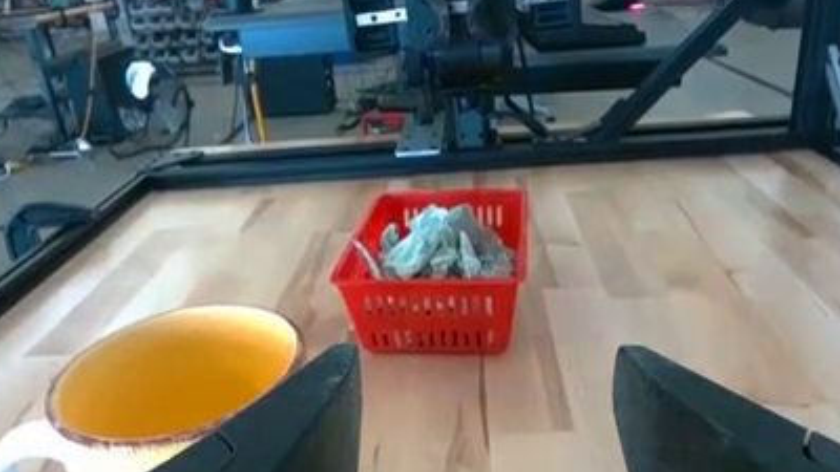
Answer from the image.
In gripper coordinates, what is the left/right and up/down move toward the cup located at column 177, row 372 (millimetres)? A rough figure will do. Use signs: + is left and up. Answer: (+105, -73)
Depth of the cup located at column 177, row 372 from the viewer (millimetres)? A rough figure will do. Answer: 255
